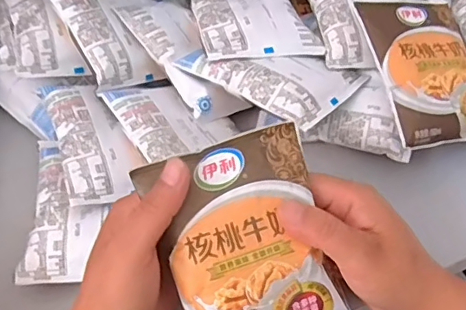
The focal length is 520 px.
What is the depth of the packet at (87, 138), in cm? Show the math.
Edge pixels: (82, 86), (112, 202)
Real size ≈ 9.1 cm
Size in pixels = √((112 − 82)² + (202 − 86)²) = 120 px
Depth = focal length × real size / size in pixels = 520 × 9.1 / 120 = 39.4 cm
